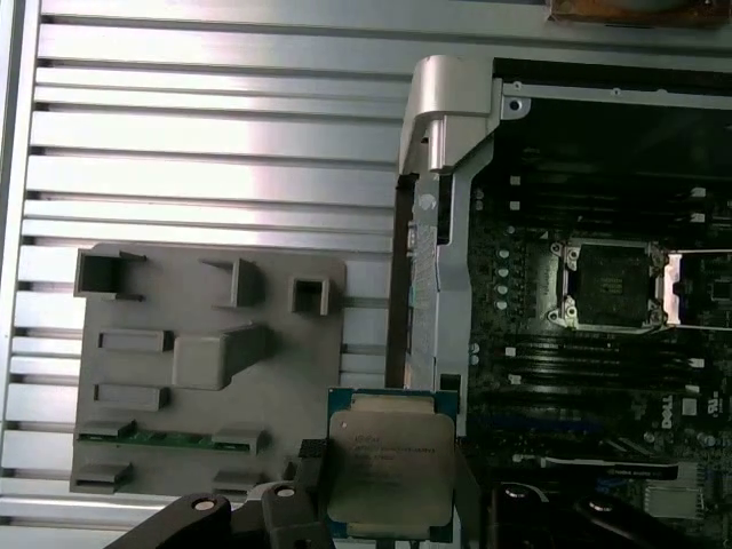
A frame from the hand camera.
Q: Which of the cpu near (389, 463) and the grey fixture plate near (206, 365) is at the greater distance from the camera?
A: the grey fixture plate
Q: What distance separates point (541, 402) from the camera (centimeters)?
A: 36.4 centimeters
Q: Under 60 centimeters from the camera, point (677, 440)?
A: yes
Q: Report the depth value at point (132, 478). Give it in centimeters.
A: 37.5 centimeters
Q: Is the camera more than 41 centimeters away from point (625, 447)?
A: no
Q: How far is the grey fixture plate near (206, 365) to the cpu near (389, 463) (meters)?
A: 0.130 meters
